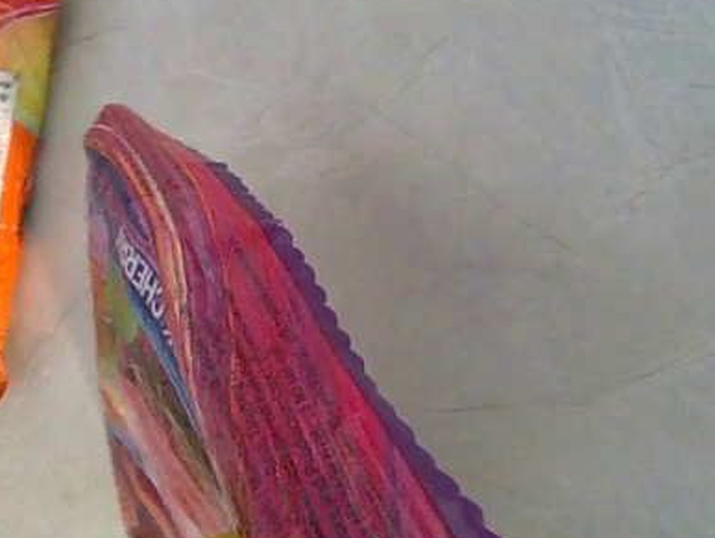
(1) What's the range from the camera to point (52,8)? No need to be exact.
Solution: 0.21 m
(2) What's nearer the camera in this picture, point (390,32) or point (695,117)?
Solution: point (695,117)
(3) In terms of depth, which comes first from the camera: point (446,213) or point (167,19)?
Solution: point (446,213)
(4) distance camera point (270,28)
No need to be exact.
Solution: 0.19 m
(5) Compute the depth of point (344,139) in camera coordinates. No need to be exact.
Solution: 0.19 m
